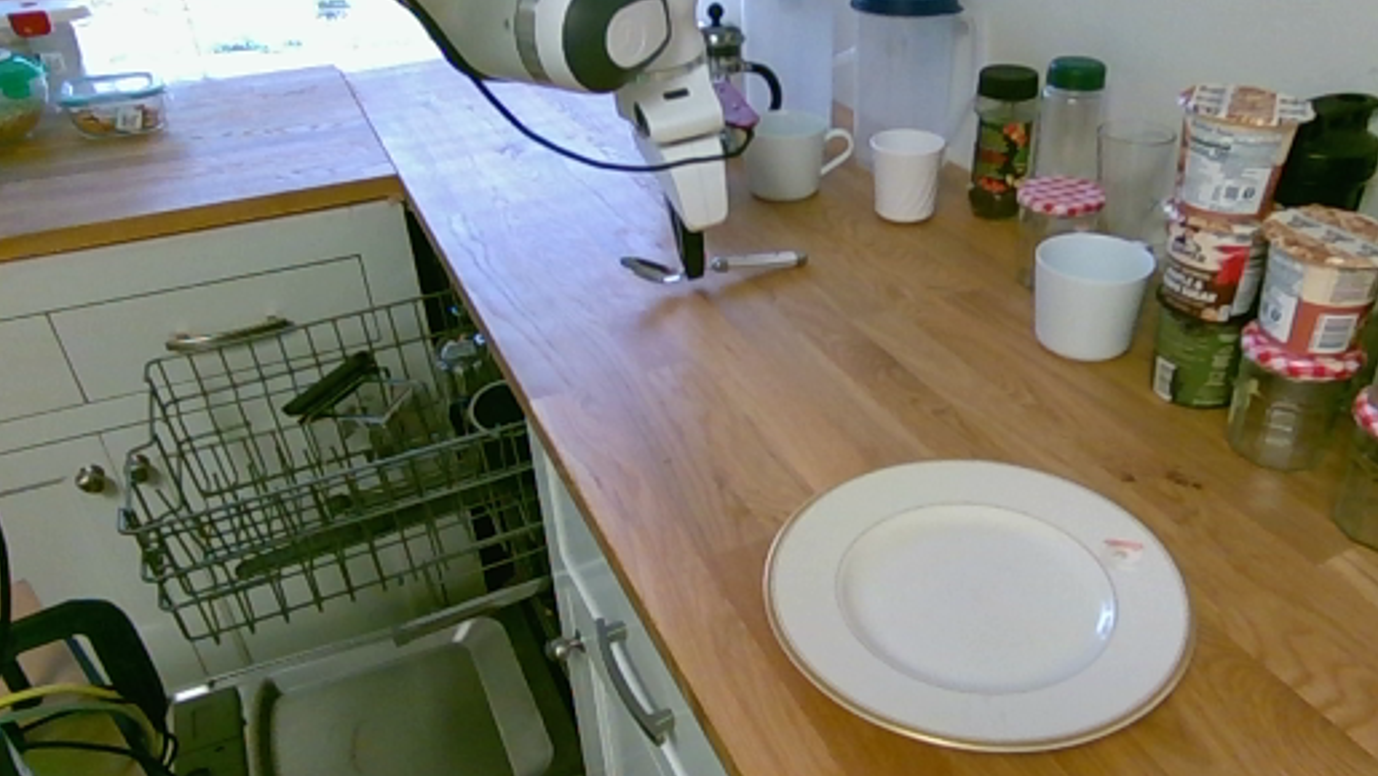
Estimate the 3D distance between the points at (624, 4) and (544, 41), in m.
0.065
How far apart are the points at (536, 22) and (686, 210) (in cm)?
18.8
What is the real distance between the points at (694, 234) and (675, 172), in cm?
13.0
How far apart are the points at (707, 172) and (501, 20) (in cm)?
19.4
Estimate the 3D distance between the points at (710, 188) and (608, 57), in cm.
14.3
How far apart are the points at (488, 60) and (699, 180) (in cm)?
18.6
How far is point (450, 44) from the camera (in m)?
0.800
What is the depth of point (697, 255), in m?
0.996
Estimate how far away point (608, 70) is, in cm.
76.7
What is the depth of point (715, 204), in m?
0.872
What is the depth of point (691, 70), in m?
0.860
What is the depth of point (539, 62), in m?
0.767
